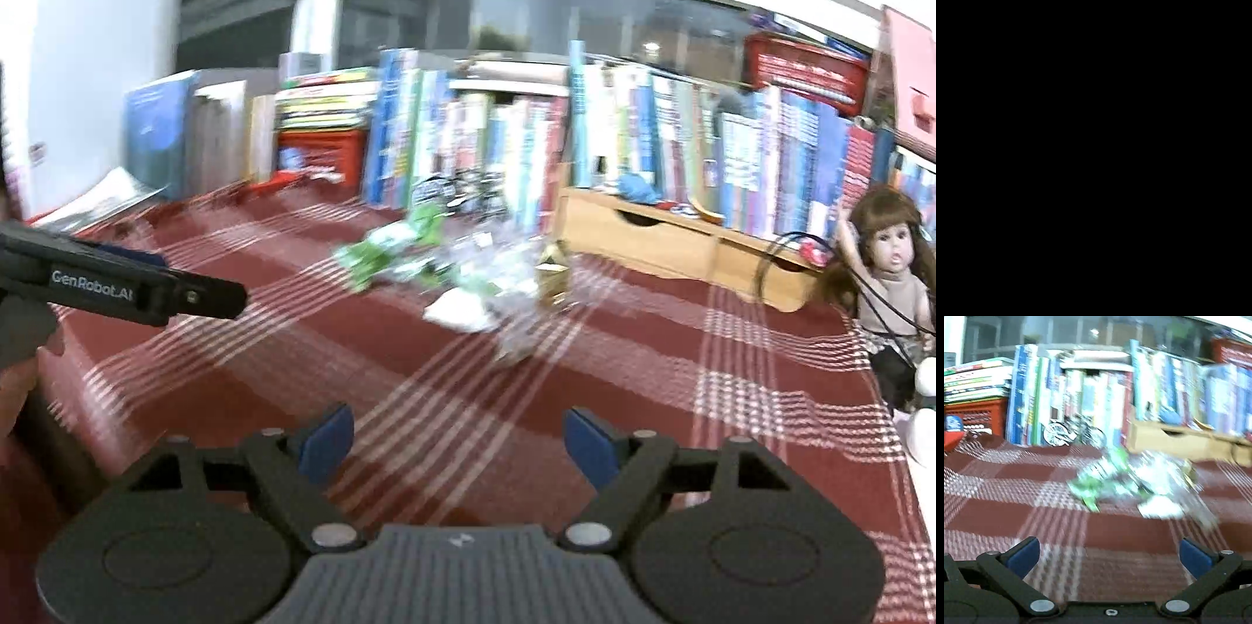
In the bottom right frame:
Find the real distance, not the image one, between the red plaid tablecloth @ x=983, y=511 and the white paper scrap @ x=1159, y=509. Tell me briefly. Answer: It comes to 0.267 m.
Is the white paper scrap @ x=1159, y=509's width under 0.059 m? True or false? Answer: true
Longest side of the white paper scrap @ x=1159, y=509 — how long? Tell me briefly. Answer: I'd guess 0.071 m.
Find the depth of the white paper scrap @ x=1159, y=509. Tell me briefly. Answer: 0.344 m.
